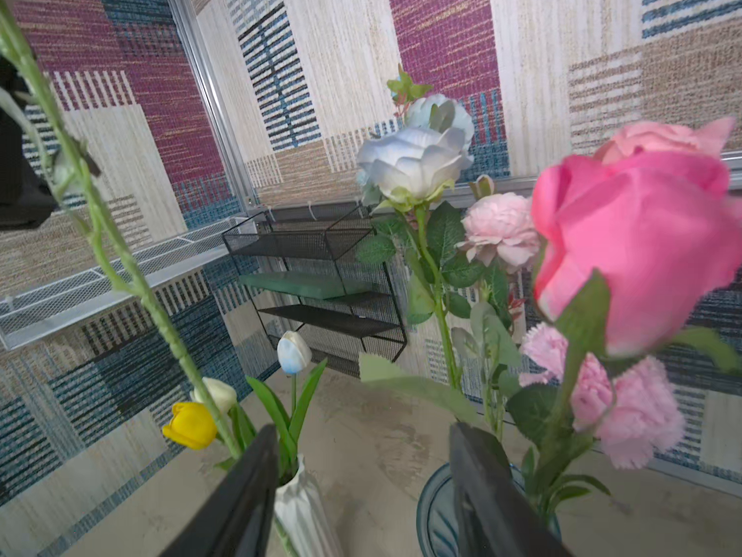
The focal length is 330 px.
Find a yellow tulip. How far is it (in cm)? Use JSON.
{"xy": [193, 429], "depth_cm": 29.2}
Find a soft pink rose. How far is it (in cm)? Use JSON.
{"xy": [497, 223], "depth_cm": 26.0}
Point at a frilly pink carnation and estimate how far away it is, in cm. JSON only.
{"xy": [643, 423], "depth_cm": 15.5}
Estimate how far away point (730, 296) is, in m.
0.383
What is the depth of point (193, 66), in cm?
76.7
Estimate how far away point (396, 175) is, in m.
0.238
